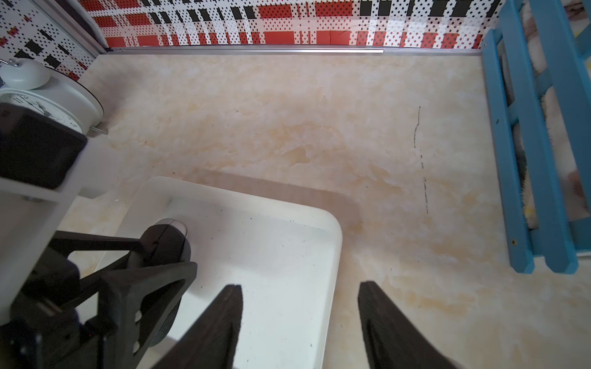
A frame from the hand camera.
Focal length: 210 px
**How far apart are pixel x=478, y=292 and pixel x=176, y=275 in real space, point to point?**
27.6 centimeters

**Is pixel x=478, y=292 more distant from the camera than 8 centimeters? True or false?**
True

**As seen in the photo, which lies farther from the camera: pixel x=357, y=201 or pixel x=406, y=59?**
Pixel x=406, y=59

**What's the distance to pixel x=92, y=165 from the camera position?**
11.7 centimeters

